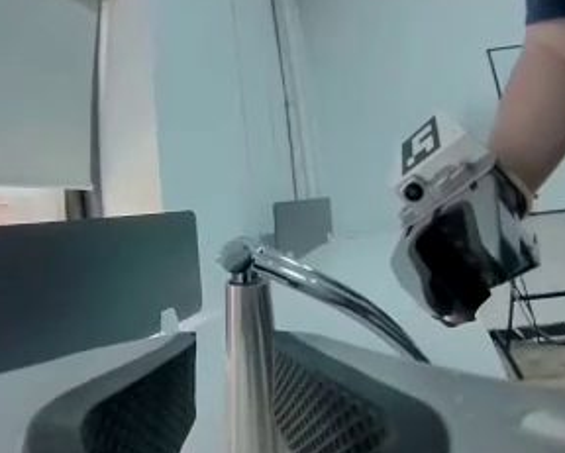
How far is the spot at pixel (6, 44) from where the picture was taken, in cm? 42.4 centimeters
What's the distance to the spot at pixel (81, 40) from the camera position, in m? 0.611 meters
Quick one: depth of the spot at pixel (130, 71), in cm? 64.4 centimeters
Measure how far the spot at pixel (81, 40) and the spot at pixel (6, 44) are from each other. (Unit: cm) 22.7 centimeters
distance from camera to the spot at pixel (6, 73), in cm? 44.1 centimeters
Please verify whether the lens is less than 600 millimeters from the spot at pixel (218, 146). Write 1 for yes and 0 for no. 0
